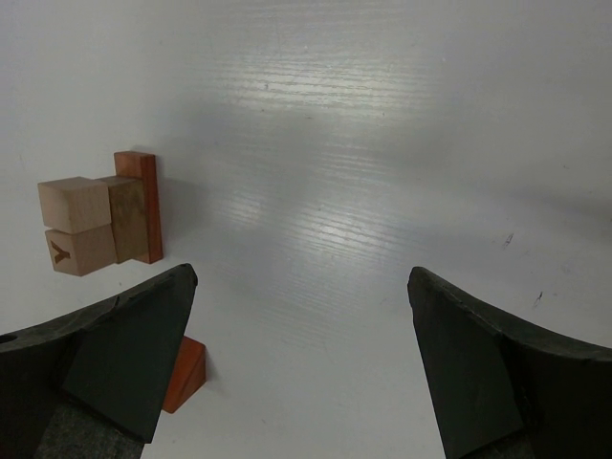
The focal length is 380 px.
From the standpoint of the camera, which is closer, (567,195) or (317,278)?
(567,195)

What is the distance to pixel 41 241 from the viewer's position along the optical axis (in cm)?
39.7

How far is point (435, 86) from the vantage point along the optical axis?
19.5cm

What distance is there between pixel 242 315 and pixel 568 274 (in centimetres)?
22.2

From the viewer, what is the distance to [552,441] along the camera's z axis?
63mm

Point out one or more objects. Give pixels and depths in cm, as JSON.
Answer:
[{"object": "orange-red wedge", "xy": [189, 370], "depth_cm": 32.1}]

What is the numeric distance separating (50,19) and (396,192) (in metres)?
0.31

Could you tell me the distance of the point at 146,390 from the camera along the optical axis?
0.11 meters

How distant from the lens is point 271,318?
28.8 cm

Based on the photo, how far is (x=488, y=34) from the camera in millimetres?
179

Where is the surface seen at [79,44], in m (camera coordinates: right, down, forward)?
(-0.185, -0.145, 0.294)

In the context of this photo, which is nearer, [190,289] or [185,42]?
[190,289]

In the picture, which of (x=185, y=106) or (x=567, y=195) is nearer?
(x=567, y=195)

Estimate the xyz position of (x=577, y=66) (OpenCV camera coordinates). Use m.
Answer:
(0.119, -0.073, 0.168)

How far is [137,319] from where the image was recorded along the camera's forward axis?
10.3 centimetres

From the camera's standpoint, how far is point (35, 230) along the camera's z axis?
0.40 meters

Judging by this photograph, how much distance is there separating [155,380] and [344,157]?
0.16 metres

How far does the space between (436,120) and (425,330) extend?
0.12 m
